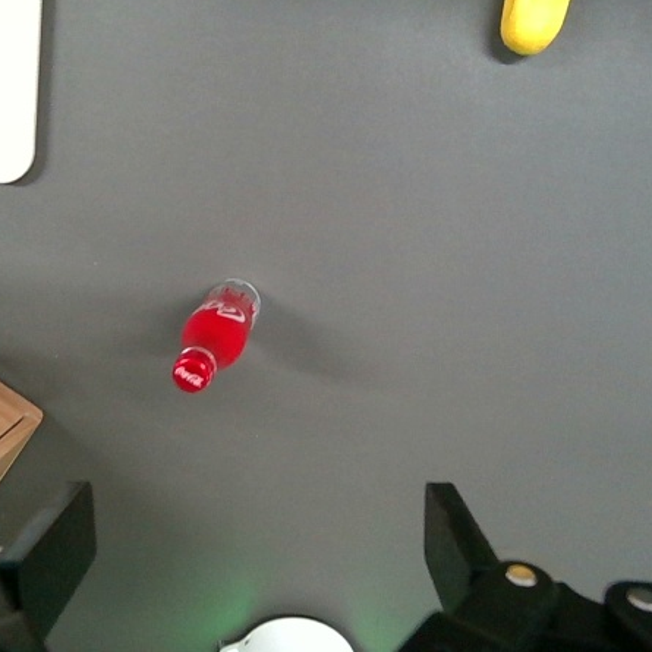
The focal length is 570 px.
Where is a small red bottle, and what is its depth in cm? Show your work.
Location: (217, 328)
Edge pixels: (188, 322), (242, 349)
Span in the image = √((242 - 188)² + (349 - 322)²) = 60 px
True span ≈ 4.8 cm
Distance = focal length × true span / span in the image = 570 × 4.8 / 60 = 45.6 cm
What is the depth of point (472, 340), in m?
0.57
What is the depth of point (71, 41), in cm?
51.7
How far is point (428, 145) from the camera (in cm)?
52.4
